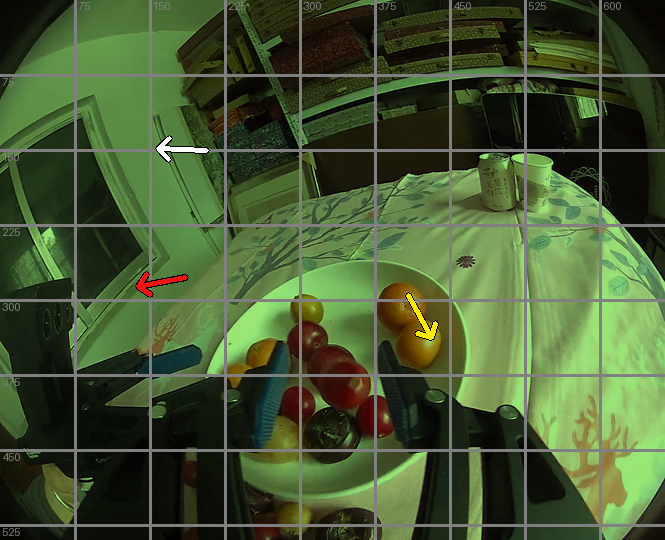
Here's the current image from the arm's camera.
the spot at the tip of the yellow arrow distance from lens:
7.4 in
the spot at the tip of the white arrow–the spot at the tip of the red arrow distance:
31.7 in
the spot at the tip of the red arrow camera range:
41.4 in
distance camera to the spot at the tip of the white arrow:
42.6 in
